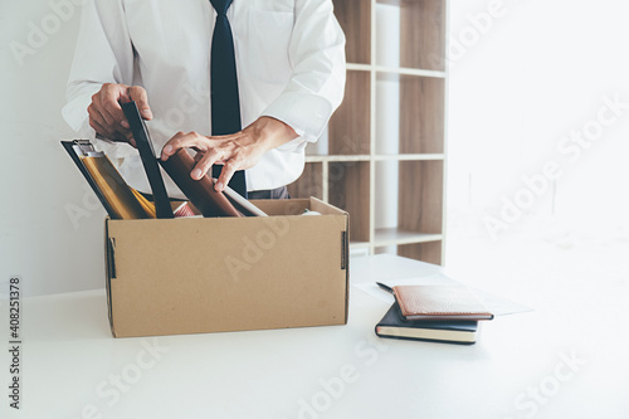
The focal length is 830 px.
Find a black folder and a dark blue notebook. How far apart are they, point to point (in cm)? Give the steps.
Black folder: at (149, 160), depth ≈ 128.2 cm
Dark blue notebook: at (427, 329), depth ≈ 131.6 cm
Offset across the image ≈ 50.8 cm
Depth offset = 131.6 - 128.2 = 3.4 cm
Distance = √(offset across the image² + depth offset²) = √(50.8² + 3.4²) = 50.9 cm
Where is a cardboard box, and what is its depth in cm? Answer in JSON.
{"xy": [228, 271], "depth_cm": 134.0}
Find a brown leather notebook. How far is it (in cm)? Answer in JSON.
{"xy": [439, 302], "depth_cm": 136.6}
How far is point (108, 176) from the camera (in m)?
1.324
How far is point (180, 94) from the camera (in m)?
1.897
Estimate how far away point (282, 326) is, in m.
1.378
